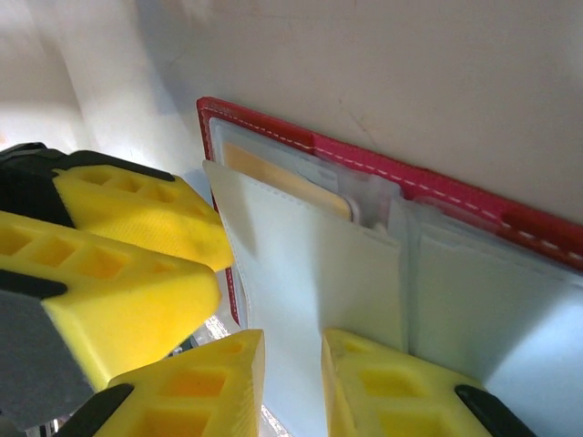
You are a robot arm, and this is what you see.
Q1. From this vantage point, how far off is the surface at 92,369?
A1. ~8.5cm

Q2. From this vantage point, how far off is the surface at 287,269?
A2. ~9.5cm

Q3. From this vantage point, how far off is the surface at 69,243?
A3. ~9.4cm

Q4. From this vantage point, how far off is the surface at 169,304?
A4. ~9.3cm

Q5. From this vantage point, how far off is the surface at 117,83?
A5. ~25.4cm

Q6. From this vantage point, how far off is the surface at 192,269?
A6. ~9.7cm

